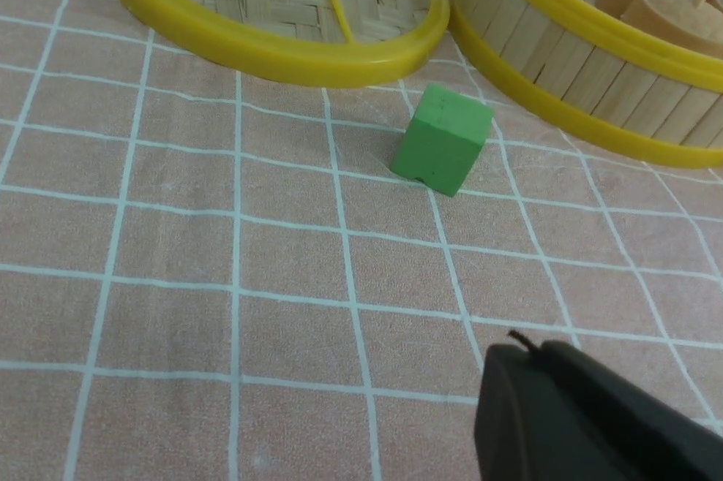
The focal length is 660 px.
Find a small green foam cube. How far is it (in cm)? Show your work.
Pixel: (451, 120)
Edges: (424, 183), (464, 96)
Apparent size = sqrt((464 - 424)^2 + (183 - 96)^2) = 96 px
True size ≈ 4.8 cm
Distance from the camera = focal length * true size / apparent size = 660 * 4.8 / 96 = 33.0 cm
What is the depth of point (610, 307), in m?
0.299
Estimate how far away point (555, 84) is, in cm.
39.0
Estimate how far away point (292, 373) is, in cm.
24.1
